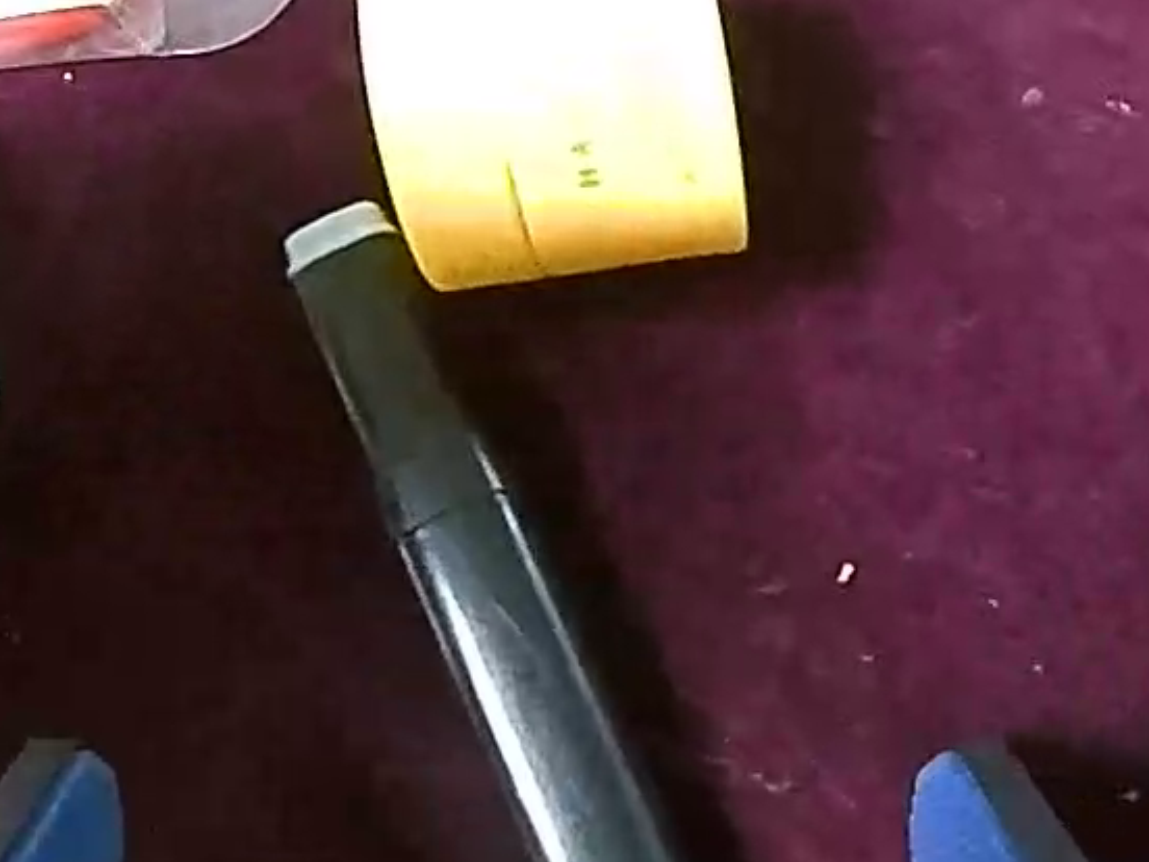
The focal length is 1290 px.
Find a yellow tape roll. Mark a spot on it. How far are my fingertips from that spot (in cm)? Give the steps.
Where the fingertips would meet: pixel (517, 785), depth ≈ 12.9 cm
Yellow tape roll: pixel (550, 86), depth ≈ 11.1 cm
Forward = object depth − fingertip depth = 11.1 − 12.9 = -1.8 cm
Right of the fingertips ≈ 0.3 cm
Down from the fingertips ≈ -6.7 cm
Distance = √(forward² + right² + down²) = √((-1.8)² + 0.3² + (-6.7)²) = 6.9 cm
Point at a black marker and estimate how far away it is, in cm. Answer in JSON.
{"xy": [571, 835], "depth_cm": 11.6}
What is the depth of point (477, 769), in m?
0.131
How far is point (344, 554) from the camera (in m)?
0.139
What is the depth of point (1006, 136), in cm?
13.6
